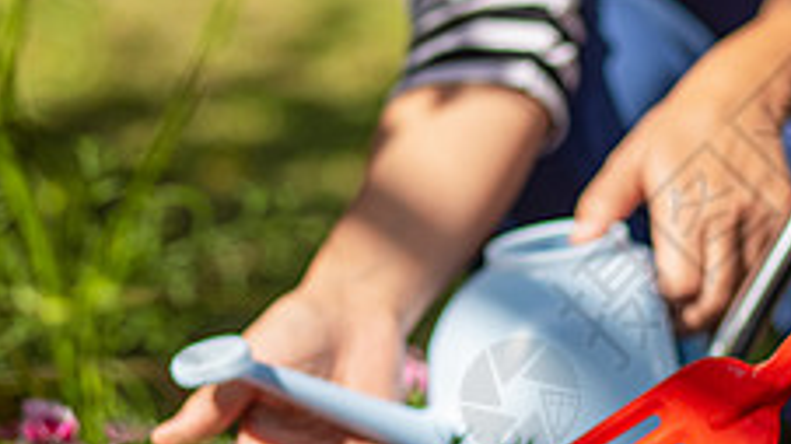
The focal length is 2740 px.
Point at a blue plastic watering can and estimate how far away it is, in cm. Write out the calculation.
Location: (502, 361)
Edge pixels: (183, 386), (670, 326)
Apparent span = √((670 - 183)² + (386 - 326)²) = 491 px
Physical span ≈ 29.0 cm
Distance from the camera = focal length · physical span / apparent span = 2740 · 29.0 / 491 = 161.8 cm
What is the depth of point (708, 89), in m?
1.700
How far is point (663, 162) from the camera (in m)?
1.678
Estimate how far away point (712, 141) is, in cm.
168.2
